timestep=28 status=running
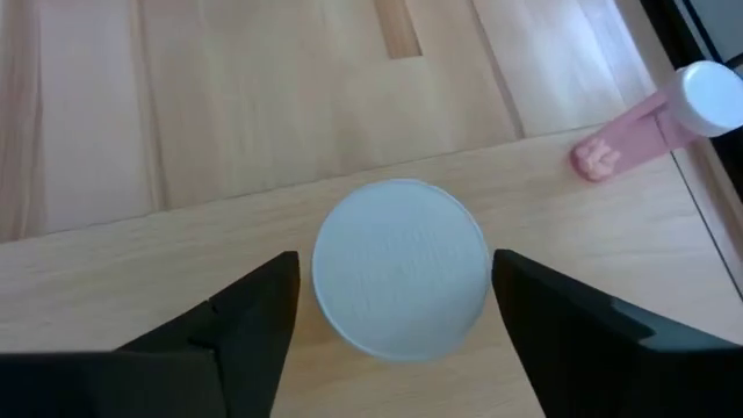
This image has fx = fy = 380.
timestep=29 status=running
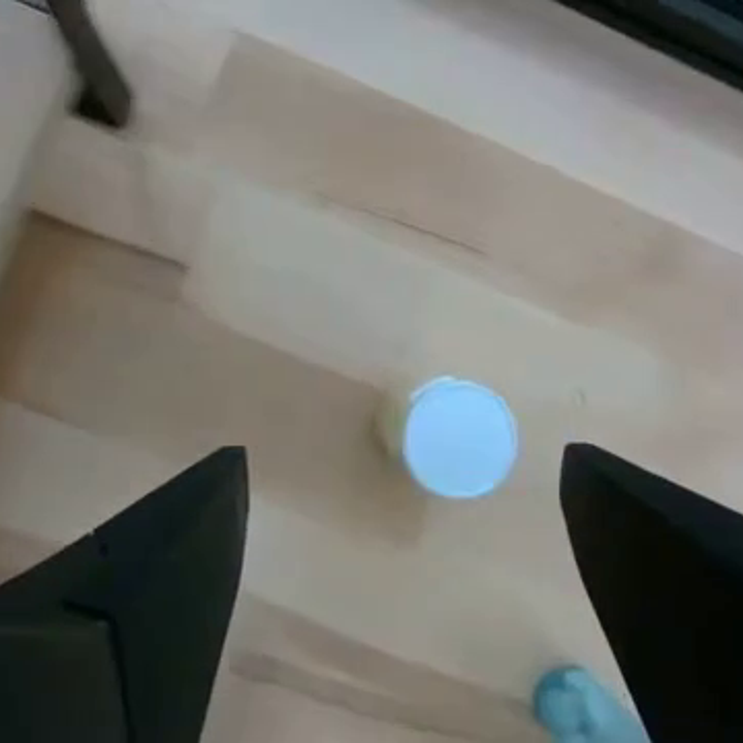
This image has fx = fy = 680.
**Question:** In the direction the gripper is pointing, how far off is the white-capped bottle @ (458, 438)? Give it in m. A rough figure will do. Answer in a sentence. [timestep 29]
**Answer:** Only counting the approach direction, the white-capped bottle @ (458, 438) is forward of the fingertip plane by 0.04 m.

